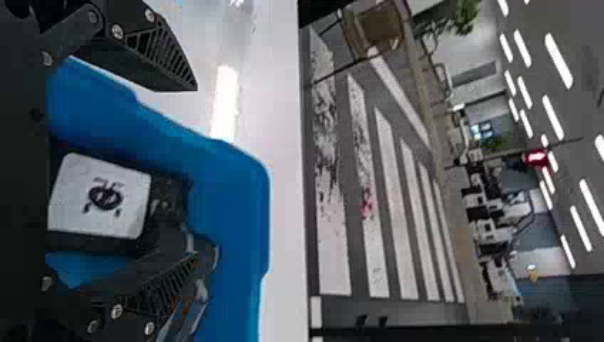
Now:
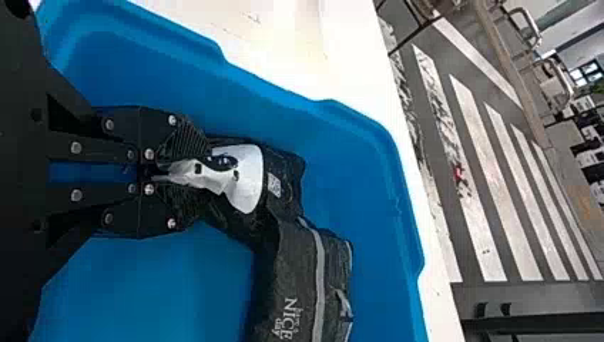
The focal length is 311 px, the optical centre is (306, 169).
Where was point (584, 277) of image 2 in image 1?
[451, 299]
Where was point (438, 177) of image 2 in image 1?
[348, 198]
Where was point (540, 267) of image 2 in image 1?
[418, 287]
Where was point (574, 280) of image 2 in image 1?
[443, 301]
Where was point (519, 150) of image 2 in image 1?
[421, 184]
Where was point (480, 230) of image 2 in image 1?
[375, 250]
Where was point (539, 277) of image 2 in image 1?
[415, 296]
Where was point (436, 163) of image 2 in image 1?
[349, 184]
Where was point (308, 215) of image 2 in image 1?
[192, 223]
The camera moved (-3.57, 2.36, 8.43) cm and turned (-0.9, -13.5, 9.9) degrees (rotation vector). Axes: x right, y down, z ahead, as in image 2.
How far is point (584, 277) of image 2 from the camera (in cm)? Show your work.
In image 1: (451, 299)
Lens distortion: small
Without the rotation = (451, 299) rotated by (0.9, 13.5, -9.9) degrees = (577, 276)
Parallax in x = 577 - 584 = -7 px, too small to triangulate
Depth by eye ~ 376.8 cm
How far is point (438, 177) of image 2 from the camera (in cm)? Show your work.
In image 1: (348, 198)
Lens distortion: small
Without the rotation = (348, 198) rotated by (0.9, 13.5, -9.9) degrees = (430, 180)
Parallax in x = 430 - 438 = -8 px, too small to triangulate
Depth by eye ~ 226.7 cm
